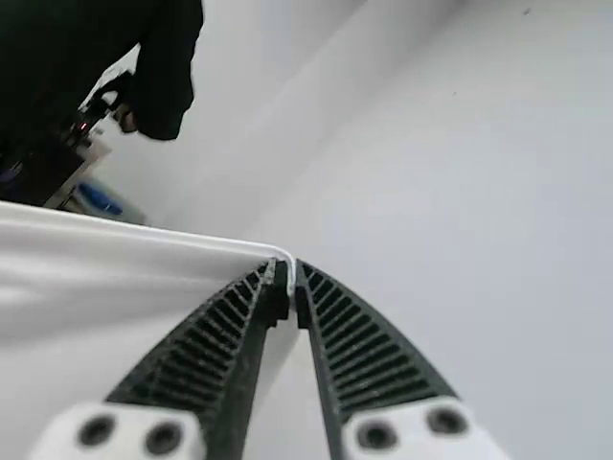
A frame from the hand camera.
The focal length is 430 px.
Query: What is the depth separation between the surface at (175, 429) and the surface at (468, 329), the farther of the two? No need to be exact. Tell me briefly.
Result: I'd say 58cm.
Query: Please report the distance between the lens and the surface at (472, 51). No need to be exact. Tell me briefly.
Result: Its depth is about 114cm.
Query: Range to the surface at (252, 132)? No need to be exact. Tell me briefly.
Result: Around 159cm.
Query: Which object has the greater depth, the surface at (253, 32) or the surface at (447, 197)? Tell me briefly.
Result: The surface at (253, 32), by depth.
Query: If I'm looking through this camera, how far away is the surface at (206, 160)? No need to be exact. Tell me briefly.
Result: It's roughly 157cm from the lens.
